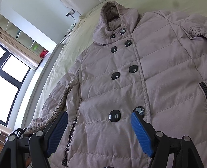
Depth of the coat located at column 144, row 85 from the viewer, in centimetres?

20.8 cm.

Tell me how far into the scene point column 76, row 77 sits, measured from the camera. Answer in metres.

0.391 m.

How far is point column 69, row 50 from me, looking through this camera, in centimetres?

75.1 cm.

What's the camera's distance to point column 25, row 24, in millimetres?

1398 mm.

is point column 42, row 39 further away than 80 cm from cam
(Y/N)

Y.

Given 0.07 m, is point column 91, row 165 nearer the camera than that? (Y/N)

N.

